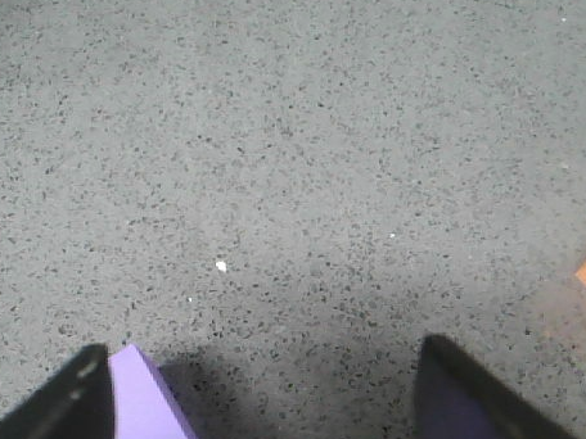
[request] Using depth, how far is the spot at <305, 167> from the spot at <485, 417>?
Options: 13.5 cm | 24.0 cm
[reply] 24.0 cm
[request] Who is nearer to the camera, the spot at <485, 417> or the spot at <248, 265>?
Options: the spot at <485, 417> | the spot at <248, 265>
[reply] the spot at <485, 417>
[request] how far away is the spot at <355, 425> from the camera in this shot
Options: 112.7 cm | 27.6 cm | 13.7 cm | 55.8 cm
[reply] 27.6 cm
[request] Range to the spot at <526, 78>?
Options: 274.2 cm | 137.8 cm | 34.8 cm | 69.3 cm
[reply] 34.8 cm
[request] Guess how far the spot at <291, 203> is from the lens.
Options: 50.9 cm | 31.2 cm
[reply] 31.2 cm
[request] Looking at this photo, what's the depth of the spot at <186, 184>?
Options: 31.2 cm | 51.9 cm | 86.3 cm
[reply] 31.2 cm
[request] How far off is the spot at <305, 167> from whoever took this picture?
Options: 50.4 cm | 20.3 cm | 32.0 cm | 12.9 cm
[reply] 32.0 cm
